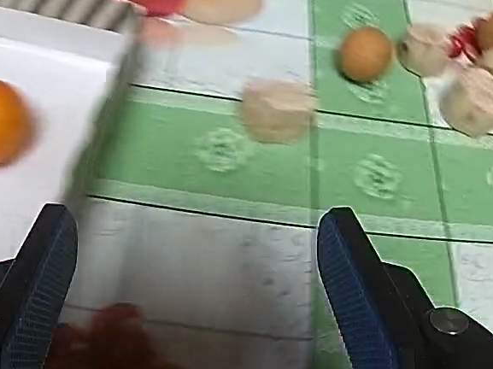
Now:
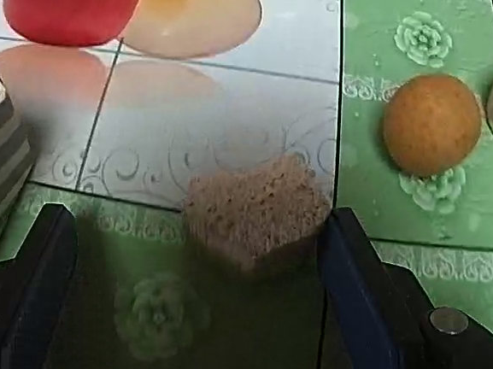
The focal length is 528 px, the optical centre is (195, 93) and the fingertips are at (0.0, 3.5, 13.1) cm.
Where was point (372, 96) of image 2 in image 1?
[330, 45]
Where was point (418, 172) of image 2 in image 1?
[358, 80]
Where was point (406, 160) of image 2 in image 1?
[351, 73]
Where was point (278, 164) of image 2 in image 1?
[280, 77]
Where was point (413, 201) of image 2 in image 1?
[357, 96]
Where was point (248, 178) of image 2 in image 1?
[265, 83]
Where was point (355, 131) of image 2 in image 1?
[322, 63]
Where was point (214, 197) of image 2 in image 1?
[249, 89]
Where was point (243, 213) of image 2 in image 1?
[266, 97]
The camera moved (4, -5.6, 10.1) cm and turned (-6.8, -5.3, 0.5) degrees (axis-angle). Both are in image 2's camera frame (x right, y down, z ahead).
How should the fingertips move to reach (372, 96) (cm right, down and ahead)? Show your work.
Match in image 1: (330, 45)
Lens distortion: small
With the camera's turn undone = (330, 45) rotated by (6.8, 5.3, -0.5) degrees = (386, -23)
Shift in y = -23 - 96 = -119 px
Pixels from centre = -23 - 93 = -116 px
Depth = (focal length * move down - pixels from centre * move ahead) / shift = (528 * (-5.6) - (-116) * 10.1) / (-119) = (-2956.8 - (-1171.6)) / (-119) = -1785.2 / (-119) = 15.0 cm
Right of the camera: about 5.2 cm
Down from the camera: about 0.1 cm
Offset = (right, down, depth) - fingertips = (5.2, 0.1, 15.0) - (0.0, 3.5, 13.1) = (5.2, -3.4, 1.9) cm
Would closing now pinch that exact spot? no
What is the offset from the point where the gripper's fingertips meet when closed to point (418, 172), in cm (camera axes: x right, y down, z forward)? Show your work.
Match in image 1: (358, 80)
Lens distortion: large, but it has little effect on this depth
With the camera's turn undone = (358, 80) rotated by (6.8, 5.3, -0.5) degrees = (415, 14)
Shift in y = 14 - 172 = -158 px
Pixels from centre = 14 - 93 = -79 px
Depth = (focal length * move down - pixels from centre * move ahead) / shift = (528 * (-5.6) - (-79) * 10.1) / (-158) = (-2956.8 - (-797.9)) / (-158) = -2158.9 / (-158) = 13.7 cm
Right of the camera: about 6.2 cm
Down from the camera: about 2.2 cm
Offset = (right, down, depth) - fingertips = (6.2, 2.2, 13.7) - (0.0, 3.5, 13.1) = (6.2, -1.3, 0.6) cm
Would closing now pinch that exact spot? no
